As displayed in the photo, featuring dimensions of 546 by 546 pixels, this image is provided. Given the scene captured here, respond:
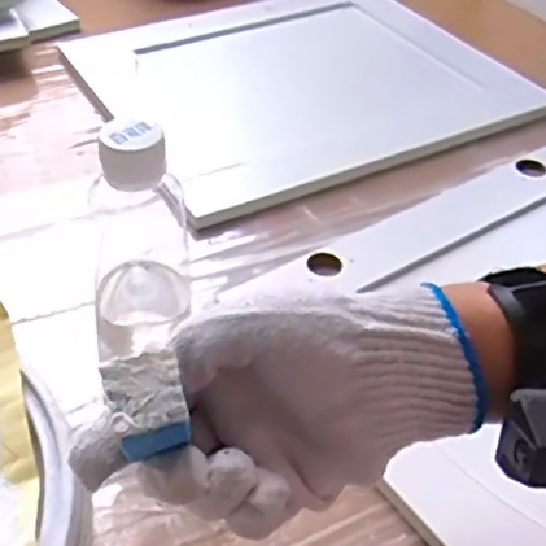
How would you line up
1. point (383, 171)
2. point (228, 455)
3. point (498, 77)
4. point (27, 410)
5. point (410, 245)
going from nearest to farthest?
1. point (228, 455)
2. point (27, 410)
3. point (410, 245)
4. point (383, 171)
5. point (498, 77)

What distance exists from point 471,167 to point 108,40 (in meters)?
0.40

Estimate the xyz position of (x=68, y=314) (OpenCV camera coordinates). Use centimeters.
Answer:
(-14.2, 2.9, 52.5)

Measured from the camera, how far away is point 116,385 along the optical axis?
25.3 centimetres

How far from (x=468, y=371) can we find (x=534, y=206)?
0.36 m

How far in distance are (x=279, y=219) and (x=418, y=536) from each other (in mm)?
279

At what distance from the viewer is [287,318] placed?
0.971 feet

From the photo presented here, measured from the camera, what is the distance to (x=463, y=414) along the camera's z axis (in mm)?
310

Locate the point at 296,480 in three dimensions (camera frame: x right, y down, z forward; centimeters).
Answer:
(0.9, 8.5, 32.0)

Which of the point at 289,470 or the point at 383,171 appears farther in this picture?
the point at 383,171

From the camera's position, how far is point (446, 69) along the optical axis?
2.594 ft

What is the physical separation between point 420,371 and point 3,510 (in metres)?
0.23

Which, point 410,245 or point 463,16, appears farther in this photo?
point 463,16

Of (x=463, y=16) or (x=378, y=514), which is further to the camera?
(x=463, y=16)

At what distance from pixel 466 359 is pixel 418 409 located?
0.088ft

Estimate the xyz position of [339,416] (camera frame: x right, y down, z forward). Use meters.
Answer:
(0.025, 0.056, 0.303)

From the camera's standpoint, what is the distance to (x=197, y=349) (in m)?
0.30

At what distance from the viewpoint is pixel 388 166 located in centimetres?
66.8

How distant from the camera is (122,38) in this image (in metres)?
0.81

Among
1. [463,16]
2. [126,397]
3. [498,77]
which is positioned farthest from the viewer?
[463,16]

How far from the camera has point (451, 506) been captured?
0.42 meters

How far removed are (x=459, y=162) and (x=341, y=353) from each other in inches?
16.85

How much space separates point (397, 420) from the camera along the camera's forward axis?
30.4cm
